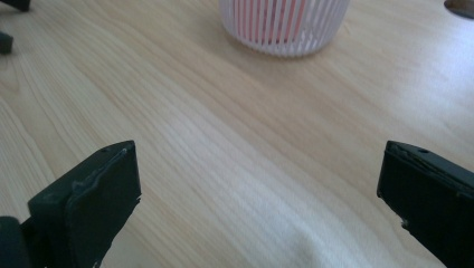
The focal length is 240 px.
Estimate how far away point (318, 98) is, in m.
0.210
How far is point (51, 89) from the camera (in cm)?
22.8
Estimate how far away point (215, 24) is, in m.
0.274
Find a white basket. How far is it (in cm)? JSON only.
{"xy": [309, 19], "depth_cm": 19.8}
